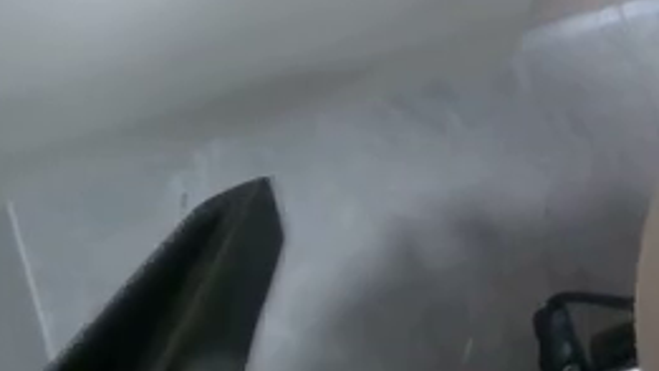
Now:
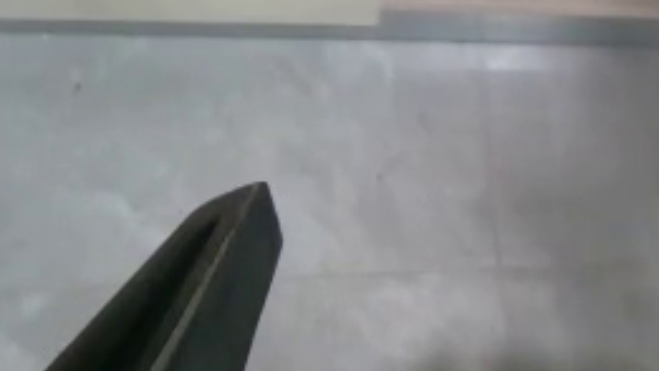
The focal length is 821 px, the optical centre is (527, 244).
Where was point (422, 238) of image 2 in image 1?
[534, 96]
